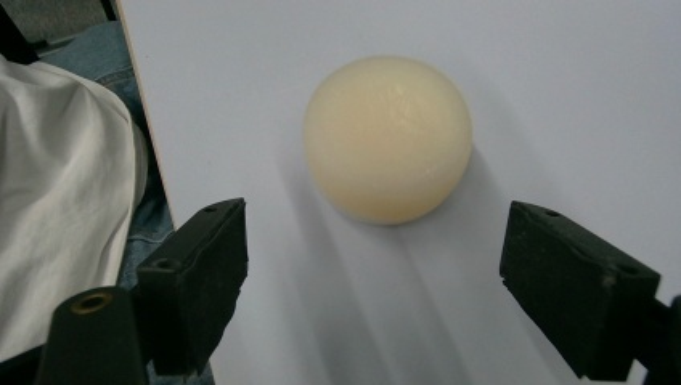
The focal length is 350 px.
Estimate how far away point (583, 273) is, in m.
0.067
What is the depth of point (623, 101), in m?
0.161
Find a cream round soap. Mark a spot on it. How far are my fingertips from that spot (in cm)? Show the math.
Where the fingertips would meet: at (367, 212), depth ≈ 11.2 cm
Cream round soap: at (389, 135), depth ≈ 12.5 cm
Forward = object depth - fingertip depth = 12.5 - 11.2 = 1.3 cm
Right of the fingertips ≈ 0.9 cm
Down from the fingertips ≈ -2.7 cm
Distance = √(forward² + right² + down²) = √(1.3² + 0.9² + (-2.7)²) = 3.1 cm
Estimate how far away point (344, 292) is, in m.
0.139
